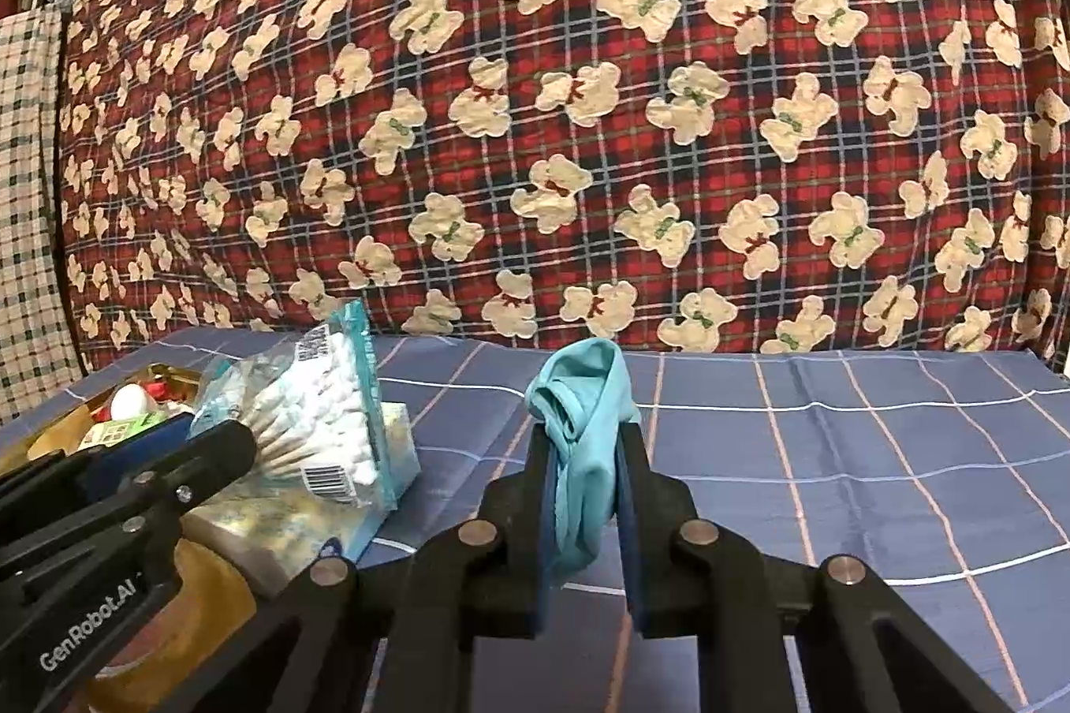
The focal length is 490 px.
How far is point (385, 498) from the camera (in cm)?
14.2
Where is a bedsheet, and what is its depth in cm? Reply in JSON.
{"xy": [971, 476], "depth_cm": 22.6}
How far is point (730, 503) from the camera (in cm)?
24.8
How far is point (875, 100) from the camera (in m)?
0.351
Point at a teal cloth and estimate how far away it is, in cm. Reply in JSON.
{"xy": [581, 390], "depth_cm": 11.0}
